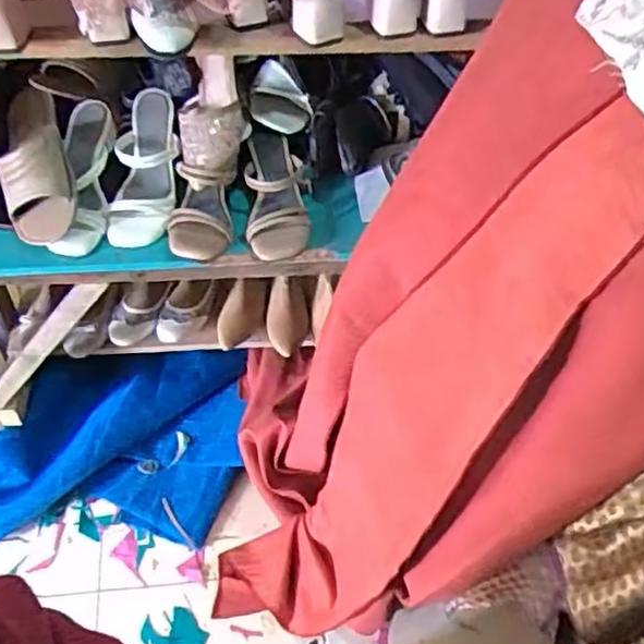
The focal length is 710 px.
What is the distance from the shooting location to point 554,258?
65.6 centimetres

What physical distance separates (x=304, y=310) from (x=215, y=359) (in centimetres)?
26.0

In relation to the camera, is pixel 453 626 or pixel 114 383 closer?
pixel 453 626

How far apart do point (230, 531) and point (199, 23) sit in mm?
889

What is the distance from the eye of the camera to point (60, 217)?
0.939 m

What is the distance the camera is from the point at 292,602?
1.223 m

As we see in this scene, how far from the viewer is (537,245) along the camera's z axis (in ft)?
2.174

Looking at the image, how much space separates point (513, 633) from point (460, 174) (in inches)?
32.78

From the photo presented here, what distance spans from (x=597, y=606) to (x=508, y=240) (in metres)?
0.446

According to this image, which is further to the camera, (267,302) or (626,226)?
(267,302)

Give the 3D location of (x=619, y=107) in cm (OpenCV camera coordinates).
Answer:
(23.6, -17.0, 57.7)

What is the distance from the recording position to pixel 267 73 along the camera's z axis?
988 millimetres

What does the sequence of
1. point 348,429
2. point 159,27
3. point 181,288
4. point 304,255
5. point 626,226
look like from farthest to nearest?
point 181,288, point 348,429, point 304,255, point 159,27, point 626,226

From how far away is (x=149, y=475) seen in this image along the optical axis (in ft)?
4.384

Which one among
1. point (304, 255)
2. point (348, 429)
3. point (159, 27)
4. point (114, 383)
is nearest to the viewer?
point (159, 27)

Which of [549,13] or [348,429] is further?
[348,429]

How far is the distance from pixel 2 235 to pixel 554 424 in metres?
0.742

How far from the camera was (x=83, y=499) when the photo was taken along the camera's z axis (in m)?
1.307

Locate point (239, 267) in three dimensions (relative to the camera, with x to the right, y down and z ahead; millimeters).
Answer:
(-112, -74, 963)

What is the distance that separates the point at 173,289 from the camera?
4.166ft

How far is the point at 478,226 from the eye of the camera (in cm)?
72.0

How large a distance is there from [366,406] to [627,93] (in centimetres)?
59.1

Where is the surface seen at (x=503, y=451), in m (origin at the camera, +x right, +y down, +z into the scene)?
(0.210, 0.150, 0.827)
